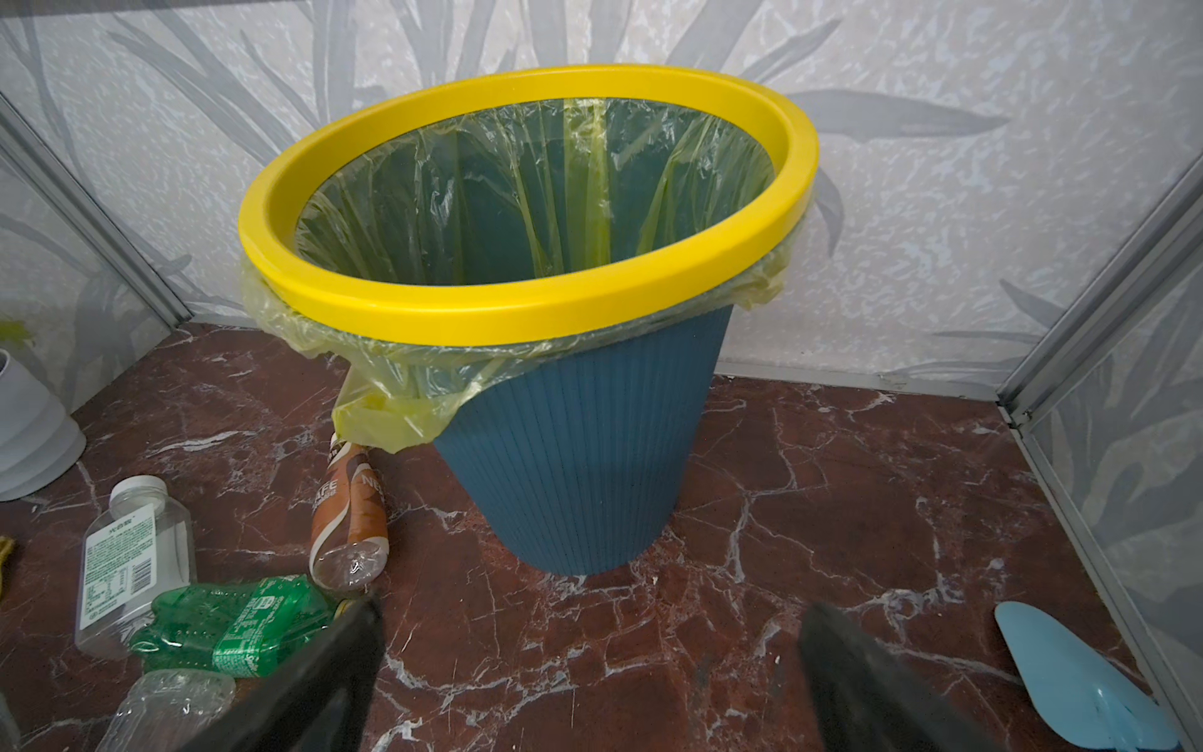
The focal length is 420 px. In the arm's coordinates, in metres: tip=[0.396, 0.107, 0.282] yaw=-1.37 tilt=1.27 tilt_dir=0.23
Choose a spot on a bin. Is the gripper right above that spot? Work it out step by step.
Bin: at (520, 236)
Where the gripper would land: below the picture
Gap right in the picture ≈ -0.058 m
Gap up in the picture ≈ 0.305 m
Picture right, in the arm's axes = (cos(yaw), sin(yaw)) = (cos(-1.37), sin(-1.37)) = (0.199, -0.980)
Picture up, in the arm's axes = (-sin(yaw), cos(yaw)) = (0.980, 0.199)
Move = gap right × picture right + gap up × picture up = -0.058 × (0.199, -0.980) + 0.305 × (0.980, 0.199) = (0.287, 0.118) m
New position = tip + move = (0.396, 0.107) + (0.287, 0.118) = (0.683, 0.225) m
Length of the move = √(0.287² + 0.118²) = 0.310 m
Lined up (within 0.02 m)? 0.310 ≥ 0.02, so no
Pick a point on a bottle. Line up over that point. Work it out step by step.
Bottle: at (348, 541)
Where the gripper would land: below the picture
Gap right in the picture ≈ -0.207 m
Gap up in the picture ≈ 0.127 m
Picture right, in the arm's axes = (cos(yaw), sin(yaw)) = (cos(-1.37), sin(-1.37)) = (0.199, -0.980)
Picture up, in the arm's axes = (-sin(yaw), cos(yaw)) = (0.980, 0.199)
Move = gap right × picture right + gap up × picture up = -0.207 × (0.199, -0.980) + 0.127 × (0.980, 0.199) = (0.083, 0.228) m
New position = tip + move = (0.396, 0.107) + (0.083, 0.228) = (0.479, 0.335) m
Length of the move = √(0.083² + 0.228²) = 0.243 m
Already lined up (within 0.02 m)? 0.243 ≥ 0.02, so no
